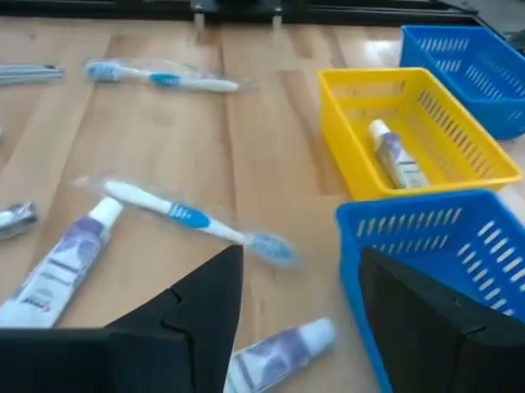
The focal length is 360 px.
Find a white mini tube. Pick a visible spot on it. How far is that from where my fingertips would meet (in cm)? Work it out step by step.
Where the fingertips would meet: pixel (309, 259), depth ≈ 10.9 cm
White mini tube: pixel (33, 307), depth ≈ 20.6 cm
Forward = object depth − fingertip depth = 20.6 − 10.9 = 9.7 cm
Right of the fingertips ≈ -15.2 cm
Down from the fingertips ≈ 4.5 cm
Straight-line distance = √(forward² + right² + down²) = √(9.7² + (-15.2)² + 4.5²) = 18.6 cm
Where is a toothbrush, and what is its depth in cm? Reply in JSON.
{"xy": [269, 246], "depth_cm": 23.5}
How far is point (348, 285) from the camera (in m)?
0.226
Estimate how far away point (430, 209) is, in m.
0.228
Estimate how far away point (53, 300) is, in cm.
20.8
